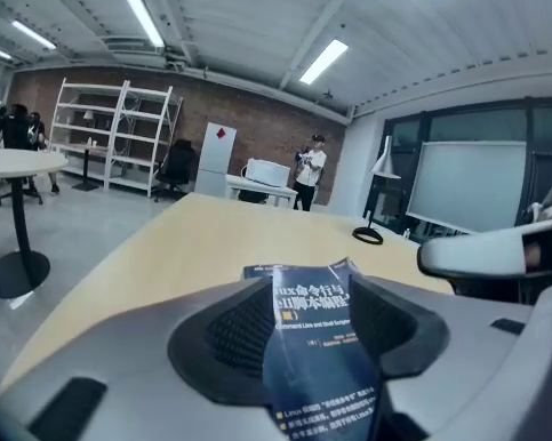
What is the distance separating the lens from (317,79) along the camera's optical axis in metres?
2.568

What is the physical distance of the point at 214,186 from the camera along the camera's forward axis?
122.75 inches

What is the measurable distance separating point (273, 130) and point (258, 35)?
6.385ft

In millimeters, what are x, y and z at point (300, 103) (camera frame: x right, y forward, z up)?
(439, 3135, 2480)

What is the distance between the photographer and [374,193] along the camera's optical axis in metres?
3.073

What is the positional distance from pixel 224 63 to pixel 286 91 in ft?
4.774

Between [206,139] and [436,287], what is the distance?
3.390 m

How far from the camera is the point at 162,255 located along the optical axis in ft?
1.110

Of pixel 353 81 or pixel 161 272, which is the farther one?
pixel 353 81

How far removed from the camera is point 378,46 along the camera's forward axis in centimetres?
125.5

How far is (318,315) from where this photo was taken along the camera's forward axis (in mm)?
185

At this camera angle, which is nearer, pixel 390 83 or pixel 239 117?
pixel 390 83

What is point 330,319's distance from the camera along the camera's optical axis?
18.0cm

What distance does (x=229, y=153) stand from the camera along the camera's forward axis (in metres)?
2.980

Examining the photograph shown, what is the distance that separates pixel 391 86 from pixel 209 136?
331.7 cm

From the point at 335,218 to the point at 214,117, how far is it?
11.610 ft

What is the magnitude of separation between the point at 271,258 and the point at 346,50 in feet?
9.276

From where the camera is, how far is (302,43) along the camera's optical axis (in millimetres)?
1573

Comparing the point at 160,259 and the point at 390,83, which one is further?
the point at 390,83

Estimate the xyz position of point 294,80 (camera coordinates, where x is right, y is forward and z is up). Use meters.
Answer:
(0.274, 2.825, 2.834)

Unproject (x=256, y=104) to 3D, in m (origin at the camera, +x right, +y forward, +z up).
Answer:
(-0.504, 3.272, 2.481)

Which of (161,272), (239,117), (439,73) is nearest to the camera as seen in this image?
(161,272)

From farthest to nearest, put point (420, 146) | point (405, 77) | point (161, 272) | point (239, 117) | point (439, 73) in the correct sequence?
point (239, 117), point (420, 146), point (405, 77), point (439, 73), point (161, 272)
